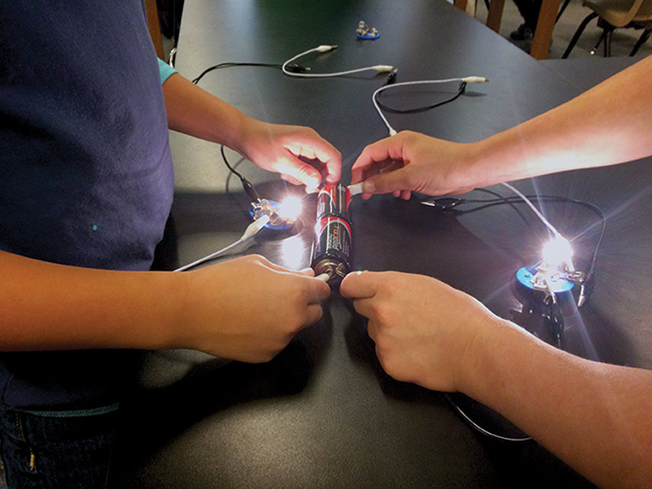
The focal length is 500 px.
**Question:** Is the separation between point (x=447, y=196) and the camera under 1000 millimetres?
**Answer:** yes

**Question:** Is the separation between the bulb holder located at (x=544, y=279) and the camera under 1200 millimetres?
**Answer:** yes

**Question:** Is the separation between point (x=85, y=211) and the camera under 600 millimetres?
**Answer:** yes

**Question:** Is the separation between point (x=25, y=205) and the camera under 570 millimetres?
**Answer:** yes

**Question:** Is the separation between point (x=403, y=363) and the camera under 1100 millimetres?
**Answer:** yes

**Question:** Please determine how far apart point (x=85, y=211) and the bulb holder located at (x=544, y=279) are.
**Answer:** about 435 millimetres

**Question:** I need the actual distance from point (x=25, y=205) to point (x=403, y=363), not the on-screen one.
**Answer:** about 348 millimetres

